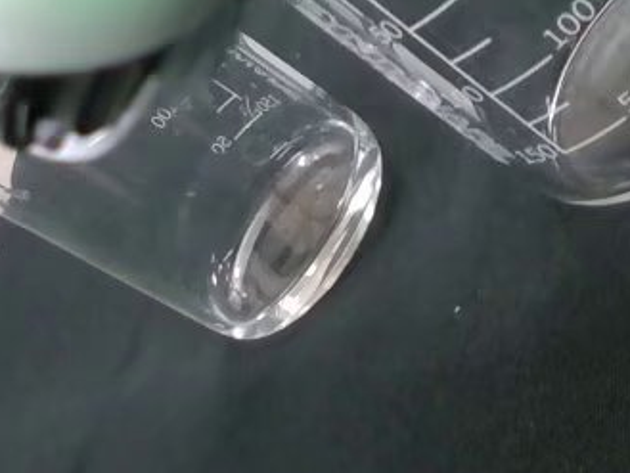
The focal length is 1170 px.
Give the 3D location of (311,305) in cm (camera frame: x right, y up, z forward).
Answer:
(-0.1, -1.6, 26.5)

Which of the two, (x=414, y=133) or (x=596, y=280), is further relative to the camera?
(x=414, y=133)

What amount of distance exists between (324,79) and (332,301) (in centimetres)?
9.0

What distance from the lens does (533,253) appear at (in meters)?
0.208

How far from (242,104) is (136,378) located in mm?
86

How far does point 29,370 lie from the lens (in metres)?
0.409

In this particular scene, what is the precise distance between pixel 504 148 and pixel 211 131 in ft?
0.384

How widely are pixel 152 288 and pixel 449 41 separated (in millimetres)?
125

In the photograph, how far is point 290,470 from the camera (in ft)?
0.778

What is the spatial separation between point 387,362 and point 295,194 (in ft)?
0.243

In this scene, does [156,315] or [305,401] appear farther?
[156,315]

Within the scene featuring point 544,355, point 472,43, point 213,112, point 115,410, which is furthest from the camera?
point 115,410

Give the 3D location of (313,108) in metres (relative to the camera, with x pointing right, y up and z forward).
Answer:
(0.000, 0.031, 0.286)

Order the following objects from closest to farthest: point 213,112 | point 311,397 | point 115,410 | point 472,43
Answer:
point 472,43
point 311,397
point 213,112
point 115,410

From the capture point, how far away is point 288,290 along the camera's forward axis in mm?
272

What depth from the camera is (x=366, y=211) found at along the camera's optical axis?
265 millimetres

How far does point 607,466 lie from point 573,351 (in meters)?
0.024

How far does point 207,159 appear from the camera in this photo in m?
0.294

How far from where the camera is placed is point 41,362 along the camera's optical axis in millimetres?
401

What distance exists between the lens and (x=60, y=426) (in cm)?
35.7

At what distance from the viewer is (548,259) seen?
0.670 feet

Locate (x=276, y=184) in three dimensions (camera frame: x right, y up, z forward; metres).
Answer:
(-0.010, 0.013, 0.298)

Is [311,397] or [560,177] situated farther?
[311,397]
